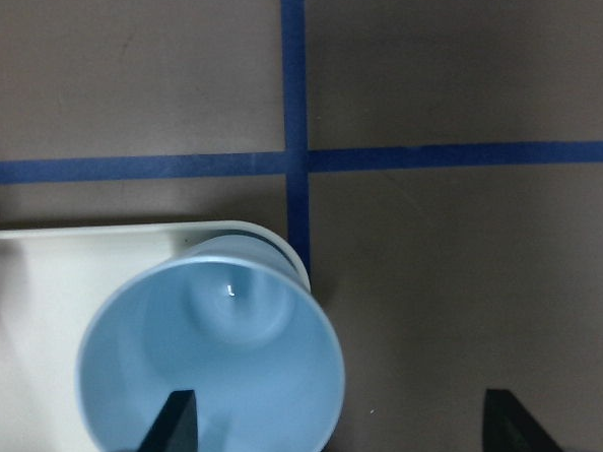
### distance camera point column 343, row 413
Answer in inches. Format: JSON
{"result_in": 9.2}

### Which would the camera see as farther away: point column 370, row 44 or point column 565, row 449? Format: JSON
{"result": "point column 565, row 449"}

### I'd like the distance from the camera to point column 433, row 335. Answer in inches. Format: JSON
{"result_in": 9.0}

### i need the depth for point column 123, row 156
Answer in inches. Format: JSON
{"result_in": 8.1}

